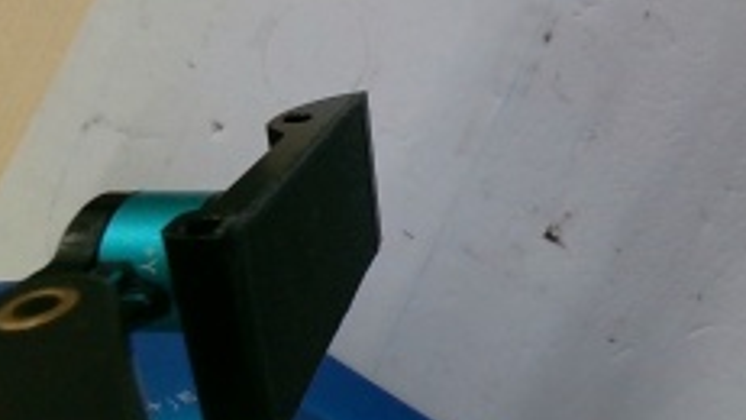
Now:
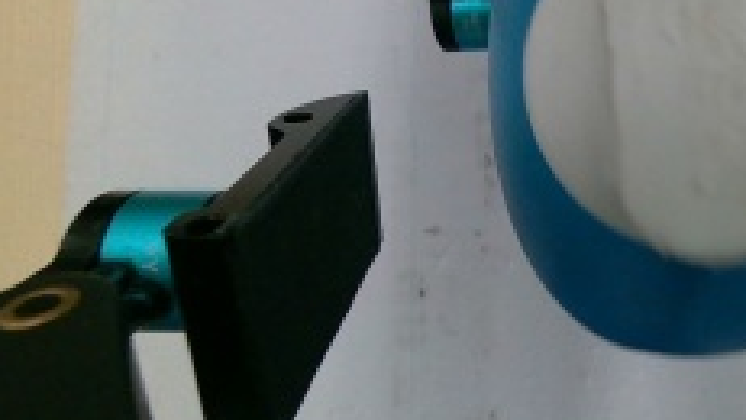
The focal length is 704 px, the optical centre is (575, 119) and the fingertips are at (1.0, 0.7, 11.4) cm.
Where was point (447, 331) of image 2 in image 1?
[558, 94]
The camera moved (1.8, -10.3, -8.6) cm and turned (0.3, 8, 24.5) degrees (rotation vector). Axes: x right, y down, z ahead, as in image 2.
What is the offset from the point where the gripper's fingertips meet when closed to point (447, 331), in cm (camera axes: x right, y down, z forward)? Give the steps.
Match in image 1: (558, 94)
Lens distortion: small
With the camera's turn undone = (558, 94) rotated by (-0.3, -8, -24.5) degrees = (453, 128)
Parallax in y = 128 - 331 = -203 px
Pixels from centre = 128 - 119 = 9 px
Depth = (focal length · move down - pixels from centre · move ahead) / parallax = (704 · (-10.3) - 9 · (-8.6)) / (-203) = (-7251.2 - (-77.4)) / (-203) = -7173.8 / (-203) = 35.3 cm
Right of the camera = (x - centre x) · depth / focal length = (447 - 575) · 35.3 / 704 = -6.4 cm
Down from the camera = (y - centre y) · depth / focal length = (331 - 119) · 35.3 / 704 = 10.6 cm
From the fingertips = (right, down, depth) - fingertips = (-6.4, 10.6, 35.3) - (1.0, 0.7, 11.4) = (-7.4, 9.9, 23.9) cm
Between the fingers? no
